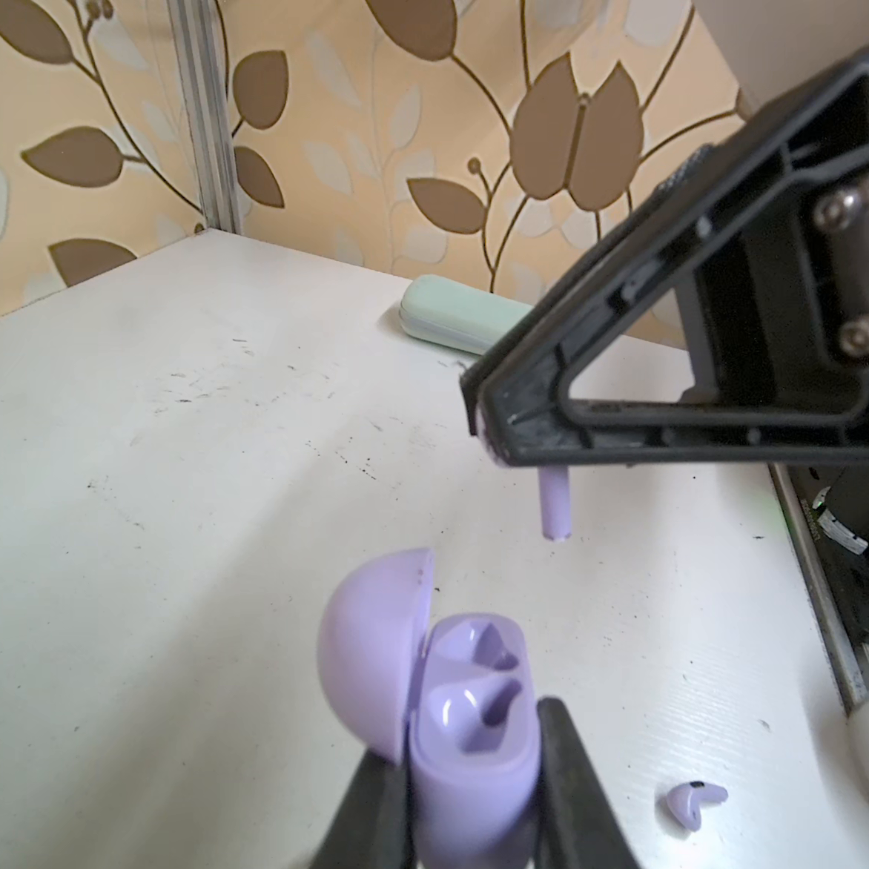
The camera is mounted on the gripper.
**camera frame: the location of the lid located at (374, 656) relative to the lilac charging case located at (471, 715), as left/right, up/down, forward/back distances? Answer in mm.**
Left: 16 millimetres; up: 9 millimetres; forward: 1 millimetre.

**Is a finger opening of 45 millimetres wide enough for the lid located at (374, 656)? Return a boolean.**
True

